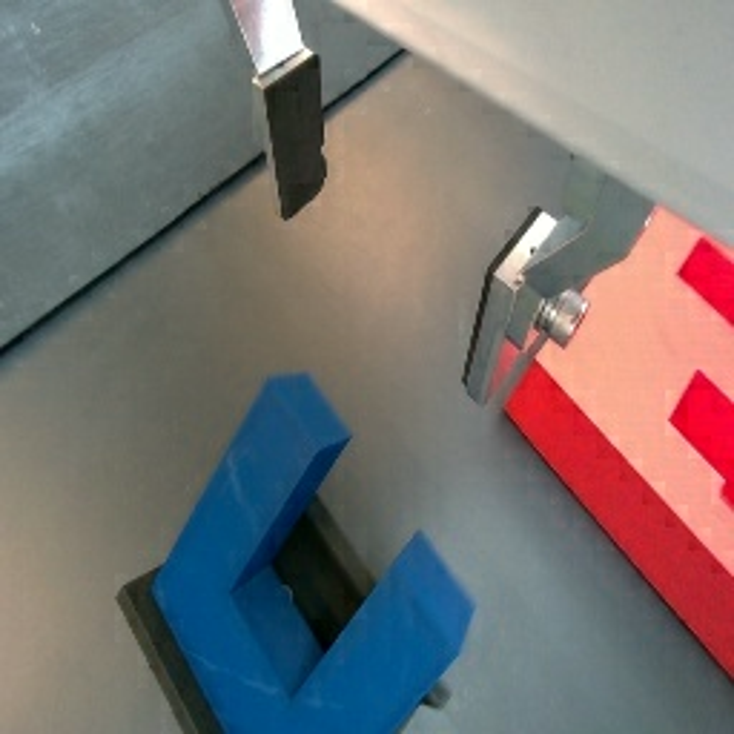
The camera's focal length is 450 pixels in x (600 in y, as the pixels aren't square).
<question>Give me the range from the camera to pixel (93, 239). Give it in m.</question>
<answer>Looks like 0.280 metres.</answer>
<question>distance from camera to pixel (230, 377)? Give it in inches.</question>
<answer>Estimated at 10.8 inches.</answer>
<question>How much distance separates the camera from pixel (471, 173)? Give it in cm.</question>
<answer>Somewhere near 34.5 centimetres.</answer>
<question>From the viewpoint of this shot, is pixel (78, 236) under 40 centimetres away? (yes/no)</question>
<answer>yes</answer>
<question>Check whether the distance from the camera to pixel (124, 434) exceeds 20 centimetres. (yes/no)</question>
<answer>yes</answer>
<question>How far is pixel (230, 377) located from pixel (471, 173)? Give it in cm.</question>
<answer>Just about 21.5 centimetres.</answer>
